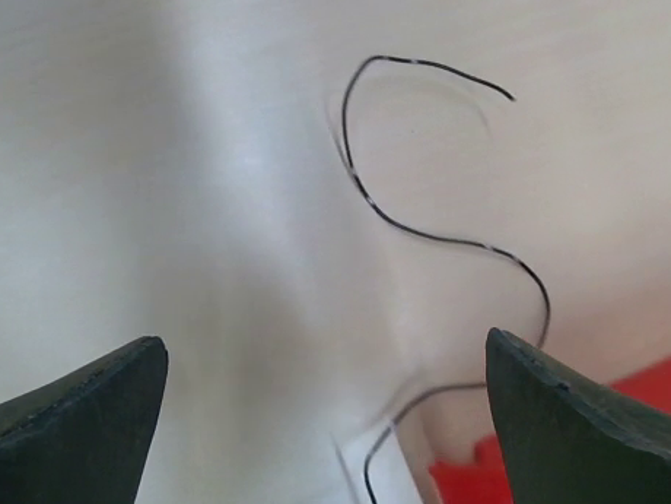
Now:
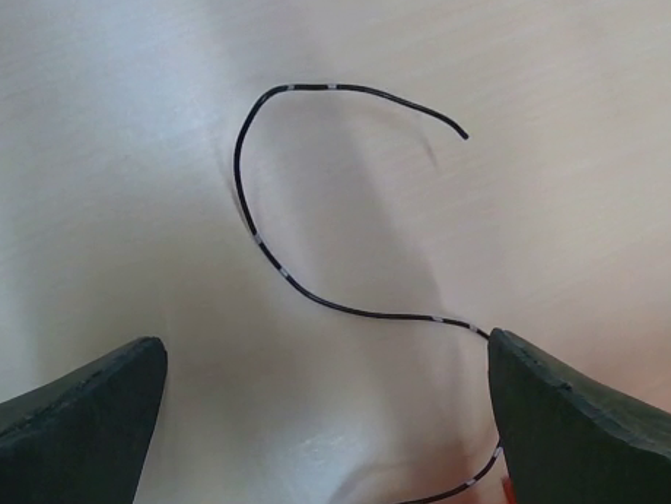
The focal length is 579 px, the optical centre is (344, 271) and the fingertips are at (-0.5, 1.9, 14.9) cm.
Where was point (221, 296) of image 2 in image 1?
[321, 215]
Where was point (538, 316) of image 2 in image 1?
[570, 257]
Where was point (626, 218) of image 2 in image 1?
[643, 181]
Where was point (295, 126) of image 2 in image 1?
[387, 90]
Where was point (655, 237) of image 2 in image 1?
[664, 198]
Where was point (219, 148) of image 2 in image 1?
[328, 106]
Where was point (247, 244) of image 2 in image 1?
[344, 176]
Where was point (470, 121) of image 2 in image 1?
[525, 96]
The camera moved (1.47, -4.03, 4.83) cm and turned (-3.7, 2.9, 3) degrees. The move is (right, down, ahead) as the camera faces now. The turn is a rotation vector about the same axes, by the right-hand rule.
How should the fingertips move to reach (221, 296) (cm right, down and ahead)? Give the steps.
Same point in image 1: (321, 215)
Lens distortion: small
Corrected for the turn = (321, 215) rotated by (3.7, -2.9, -3) degrees = (287, 179)
Parallax in y = 179 - 296 = -117 px
Pixels from centre = 179 - 271 = -92 px
Depth = (focal length × move down - pixels from centre × move ahead) / parallax = (579 × (-4.03) - (-92) × 4.83) / (-117) = (-2333.37 - (-444.36)) / (-117) = -1889.01 / (-117) = 16.1 cm
Right of the camera = (x - centre x) × depth / focal length = (221 - 344) × 16.1 / 579 = -3.4 cm
Down from the camera = (y - centre y) × depth / focal length = (296 - 271) × 16.1 / 579 = 0.7 cm
Offset = (right, down, depth) - fingertips = (-3.4, 0.7, 16.1) - (-0.5, 1.9, 14.9) = (-2.9, -1.2, 1.2) cm
Between the fingers? no
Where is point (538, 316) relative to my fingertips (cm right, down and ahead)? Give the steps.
Same point in image 1: (570, 257)
Lens distortion: small
Corrected for the turn = (570, 257) rotated by (3.7, -2.9, -3) degrees = (536, 209)
Parallax in y = 209 - 316 = -107 px
Pixels from centre = 209 - 271 = -62 px
Depth = (focal length × move down - pixels from centre × move ahead) / parallax = (579 × (-4.03) - (-62) × 4.83) / (-107) = (-2333.37 - (-299.46)) / (-107) = -2033.91 / (-107) = 19.0 cm
Right of the camera = (x - centre x) × depth / focal length = (538 - 344) × 19.0 / 579 = 6.4 cm
Down from the camera = (y - centre y) × depth / focal length = (316 - 271) × 19.0 / 579 = 1.5 cm
Offset = (right, down, depth) - fingertips = (6.4, 1.5, 19.0) - (-0.5, 1.9, 14.9) = (6.9, -0.4, 4.1) cm
Between the fingers? no
